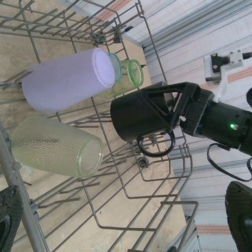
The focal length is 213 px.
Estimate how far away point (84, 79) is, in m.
0.293
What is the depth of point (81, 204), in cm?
42.4
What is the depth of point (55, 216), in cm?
37.1
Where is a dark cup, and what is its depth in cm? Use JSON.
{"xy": [141, 116], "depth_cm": 32.7}
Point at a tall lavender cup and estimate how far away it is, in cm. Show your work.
Position in the image: (68, 81)
Edges: (24, 95), (113, 65)
Span in pixels = √((113 - 24)² + (95 - 65)²) = 94 px
True span ≈ 14.5 cm
Depth = focal length × true span / span in pixels = 213 × 14.5 / 94 = 32.9 cm
